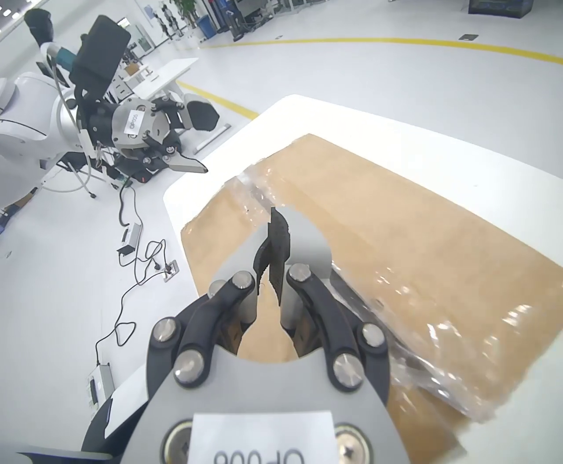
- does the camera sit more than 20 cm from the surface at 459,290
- no
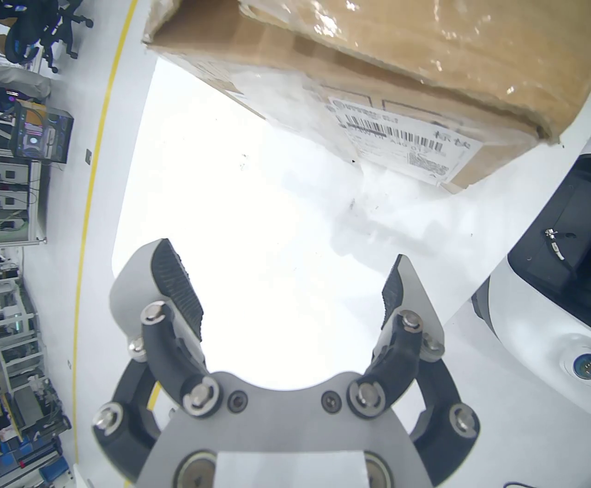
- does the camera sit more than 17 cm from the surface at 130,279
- no
